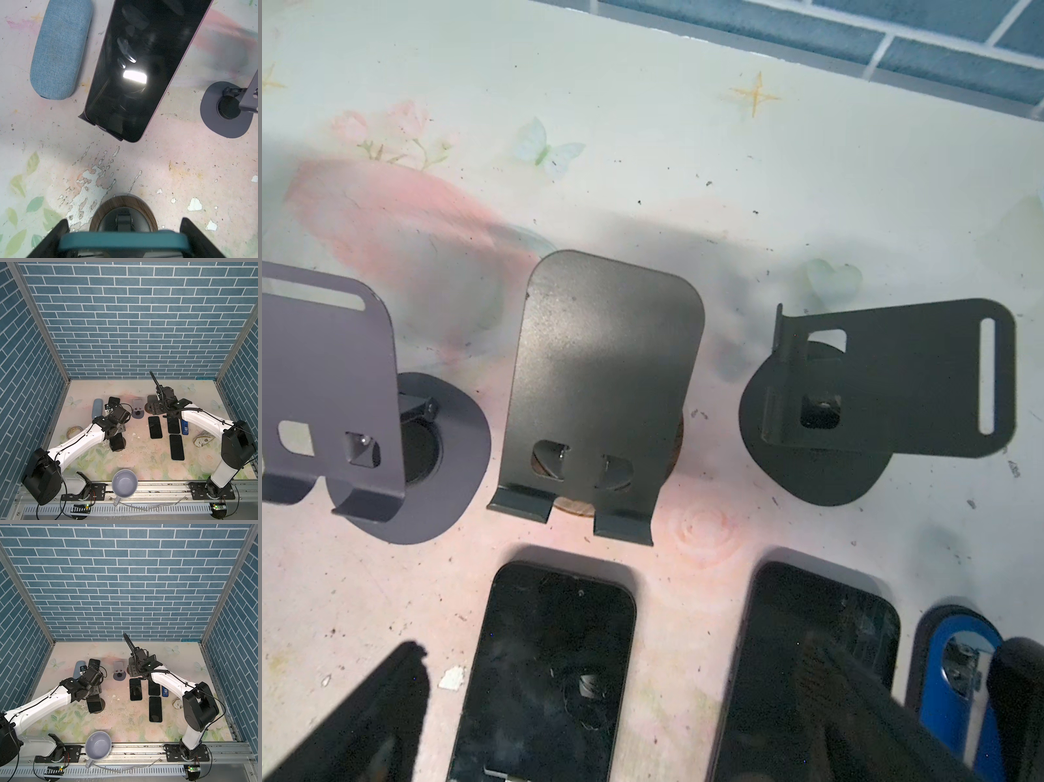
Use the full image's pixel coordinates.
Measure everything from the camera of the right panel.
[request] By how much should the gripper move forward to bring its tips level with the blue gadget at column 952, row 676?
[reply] About 69 mm.
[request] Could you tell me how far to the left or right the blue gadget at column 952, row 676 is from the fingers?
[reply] Right: 164 mm.
